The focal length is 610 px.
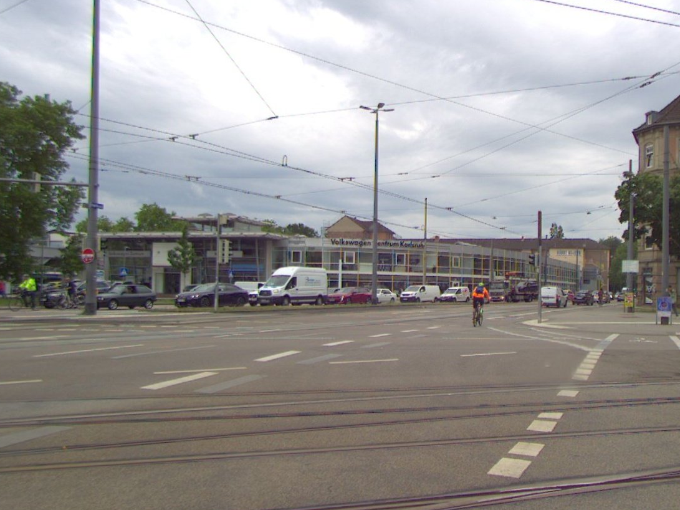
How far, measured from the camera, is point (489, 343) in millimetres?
13938

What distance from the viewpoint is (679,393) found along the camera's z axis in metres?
8.04

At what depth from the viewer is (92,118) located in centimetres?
2725

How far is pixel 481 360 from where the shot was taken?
11152 mm

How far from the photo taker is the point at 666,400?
7343 mm

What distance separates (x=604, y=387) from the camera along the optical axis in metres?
8.37

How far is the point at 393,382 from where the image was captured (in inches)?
352

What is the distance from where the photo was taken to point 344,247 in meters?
76.0

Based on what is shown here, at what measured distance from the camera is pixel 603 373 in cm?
982

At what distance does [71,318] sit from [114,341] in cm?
997

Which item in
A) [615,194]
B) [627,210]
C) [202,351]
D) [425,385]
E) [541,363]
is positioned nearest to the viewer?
[425,385]

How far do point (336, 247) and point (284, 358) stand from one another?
6810 cm

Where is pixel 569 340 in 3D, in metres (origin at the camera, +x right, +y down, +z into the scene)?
(5.80, 2.06, 14.89)

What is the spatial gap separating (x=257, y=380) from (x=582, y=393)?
4.57m

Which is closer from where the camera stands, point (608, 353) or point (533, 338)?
point (608, 353)

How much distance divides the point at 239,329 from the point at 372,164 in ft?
96.9

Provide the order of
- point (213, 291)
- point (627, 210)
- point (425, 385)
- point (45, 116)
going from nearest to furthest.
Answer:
point (425, 385), point (213, 291), point (627, 210), point (45, 116)

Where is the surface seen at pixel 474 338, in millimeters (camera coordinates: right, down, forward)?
(3362, 2005, 14949)

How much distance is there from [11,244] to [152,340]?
159ft

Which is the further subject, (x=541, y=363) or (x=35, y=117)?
(x=35, y=117)

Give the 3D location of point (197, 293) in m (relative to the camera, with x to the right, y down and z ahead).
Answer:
(-7.71, 2.09, 34.63)

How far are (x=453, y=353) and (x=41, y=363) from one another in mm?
7215

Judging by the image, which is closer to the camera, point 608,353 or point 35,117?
point 608,353
